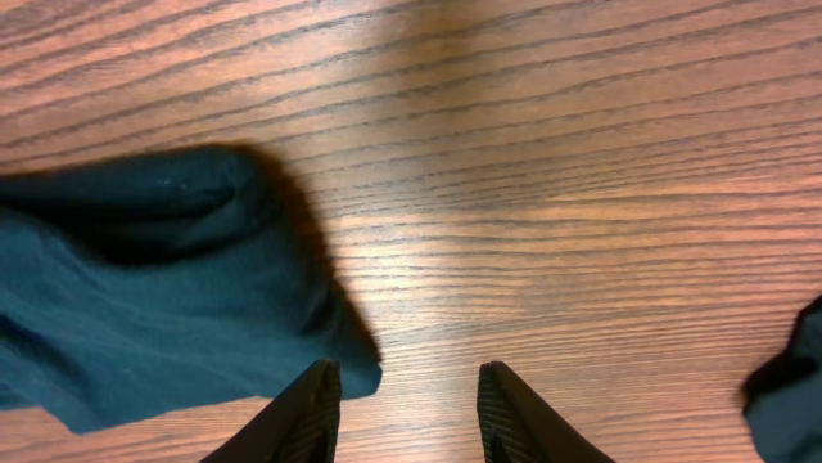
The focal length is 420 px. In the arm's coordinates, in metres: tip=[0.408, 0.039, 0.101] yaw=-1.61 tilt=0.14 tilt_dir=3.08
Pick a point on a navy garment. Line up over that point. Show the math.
Navy garment: at (172, 308)
Spot straight below the gripper: (409, 180)
Error right in the picture ≈ -0.108 m
Error up in the picture ≈ -0.053 m
Picture right, in the arm's axes = (cos(yaw), sin(yaw)) = (cos(-1.61), sin(-1.61)) = (-0.039, -0.999)
Picture up, in the arm's axes = (-sin(yaw), cos(yaw)) = (0.999, -0.039)
Move = error right * picture right + error up * picture up = -0.108 * (-0.039, -0.999) + (-0.053) * (0.999, -0.039) = (-0.049, 0.110) m
Target = tip + move = (0.408, 0.039) + (-0.049, 0.110) = (0.359, 0.149) m
Length of the move = sqrt((-0.049)^2 + 0.110^2) = 0.120 m
Lined up already (within 0.02 m)? 0.120 >= 0.02, so no
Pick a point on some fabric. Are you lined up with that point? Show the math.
Fabric: at (784, 387)
Spot straight below the gripper: (409, 180)
Error right in the picture ≈ 0.206 m
Error up in the picture ≈ -0.112 m
Picture right, in the arm's axes = (cos(yaw), sin(yaw)) = (cos(-1.61), sin(-1.61)) = (-0.039, -0.999)
Picture up, in the arm's axes = (-sin(yaw), cos(yaw)) = (0.999, -0.039)
Move = error right * picture right + error up * picture up = 0.206 * (-0.039, -0.999) + (-0.112) * (0.999, -0.039) = (-0.120, -0.201) m
Target = tip + move = (0.408, 0.039) + (-0.120, -0.201) = (0.288, -0.162) m
Length of the move = sqrt((-0.120)^2 + (-0.201)^2) = 0.234 m
Lined up (within 0.02 m)? 0.234 >= 0.02, so no
